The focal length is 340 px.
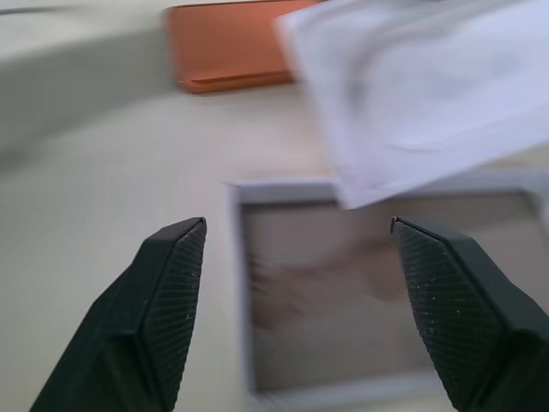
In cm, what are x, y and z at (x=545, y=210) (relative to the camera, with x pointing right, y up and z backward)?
(16.0, -0.3, -19.4)

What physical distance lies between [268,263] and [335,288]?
0.110 ft

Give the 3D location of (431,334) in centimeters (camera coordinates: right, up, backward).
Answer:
(3.7, -3.0, -7.7)

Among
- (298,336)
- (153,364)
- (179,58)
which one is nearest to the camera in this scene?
(153,364)

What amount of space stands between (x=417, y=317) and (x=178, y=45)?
213 mm

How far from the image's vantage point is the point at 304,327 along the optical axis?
0.480 ft

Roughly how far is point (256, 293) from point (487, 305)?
0.105 m

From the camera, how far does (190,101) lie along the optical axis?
0.214 m

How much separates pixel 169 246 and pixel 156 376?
26mm

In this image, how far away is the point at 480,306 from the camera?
61 mm

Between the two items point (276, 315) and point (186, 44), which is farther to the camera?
point (186, 44)

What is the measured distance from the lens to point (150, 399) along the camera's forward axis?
6.3 centimetres

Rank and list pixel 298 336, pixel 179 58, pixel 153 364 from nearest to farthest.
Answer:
pixel 153 364, pixel 298 336, pixel 179 58

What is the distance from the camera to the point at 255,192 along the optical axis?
0.177 metres

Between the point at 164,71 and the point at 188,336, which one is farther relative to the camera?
the point at 164,71

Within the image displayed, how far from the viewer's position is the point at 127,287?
0.064 m

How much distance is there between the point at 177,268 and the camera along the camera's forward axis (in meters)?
0.073

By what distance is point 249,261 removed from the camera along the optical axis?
160mm

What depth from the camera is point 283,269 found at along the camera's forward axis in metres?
0.160

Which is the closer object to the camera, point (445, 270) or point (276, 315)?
point (445, 270)

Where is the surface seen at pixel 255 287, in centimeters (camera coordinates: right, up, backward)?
(-0.7, -3.7, -15.4)

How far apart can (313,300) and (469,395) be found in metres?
0.091

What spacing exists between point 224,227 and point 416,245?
0.330ft
